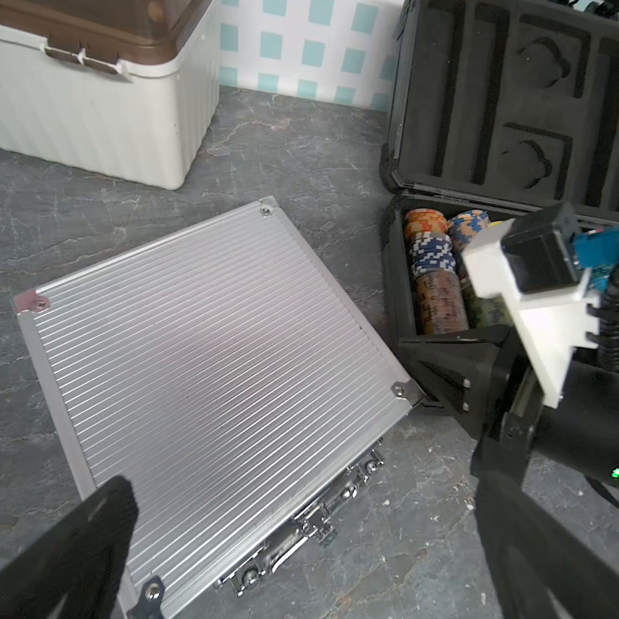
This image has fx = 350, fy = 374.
### Gripper aimed at the silver ribbed case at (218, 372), within 3.4 centimeters? Answer yes or no.
No

### What distance separates the silver ribbed case from the camera? I need it in cm. Digits only.
23.0

